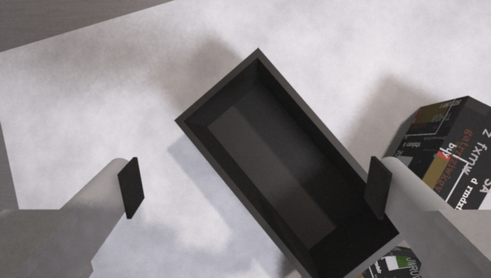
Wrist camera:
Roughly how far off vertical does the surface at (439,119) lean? 0°.
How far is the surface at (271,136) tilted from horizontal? 0°.
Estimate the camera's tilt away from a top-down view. 5°.
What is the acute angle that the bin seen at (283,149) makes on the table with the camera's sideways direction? 50°.
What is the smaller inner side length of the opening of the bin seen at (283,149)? 7.5 centimetres.
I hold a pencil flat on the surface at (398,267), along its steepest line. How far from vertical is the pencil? 59°.
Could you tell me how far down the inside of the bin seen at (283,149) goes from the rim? 8.1 centimetres.
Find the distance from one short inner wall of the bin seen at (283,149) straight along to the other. 16.6 centimetres.
